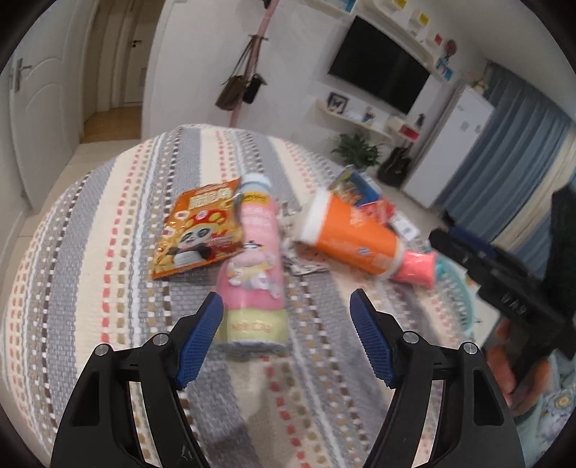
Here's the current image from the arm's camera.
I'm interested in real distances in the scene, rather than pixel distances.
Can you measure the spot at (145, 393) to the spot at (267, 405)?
4.4 in.
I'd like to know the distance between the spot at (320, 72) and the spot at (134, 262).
73.6 in.
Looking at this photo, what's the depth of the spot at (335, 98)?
63.4 in.
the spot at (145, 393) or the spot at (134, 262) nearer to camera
The spot at (145, 393).
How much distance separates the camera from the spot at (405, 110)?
70.4 in.
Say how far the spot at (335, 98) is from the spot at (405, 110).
32.9 in.
